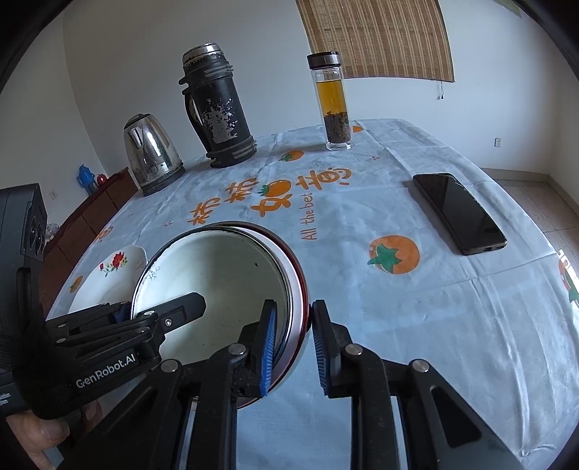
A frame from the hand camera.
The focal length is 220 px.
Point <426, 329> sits 14.3cm from the camera.
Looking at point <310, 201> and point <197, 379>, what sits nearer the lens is point <197, 379>.
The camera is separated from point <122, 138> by 165.1cm.
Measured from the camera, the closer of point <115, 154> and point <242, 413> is point <242, 413>.
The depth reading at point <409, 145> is 40.0cm.
